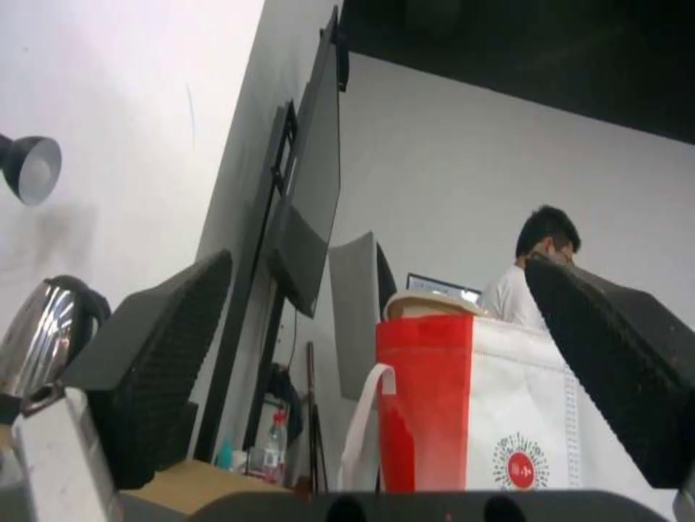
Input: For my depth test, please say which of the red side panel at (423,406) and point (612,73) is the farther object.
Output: Point (612,73) is further.
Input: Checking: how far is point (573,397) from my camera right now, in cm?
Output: Estimated at 33.6 centimetres.
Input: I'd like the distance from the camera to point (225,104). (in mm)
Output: 1007 millimetres or so.
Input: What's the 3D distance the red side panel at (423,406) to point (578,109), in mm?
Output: They're about 3849 millimetres apart.
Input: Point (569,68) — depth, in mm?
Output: 3383 millimetres or so.
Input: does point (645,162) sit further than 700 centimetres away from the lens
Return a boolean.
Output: false
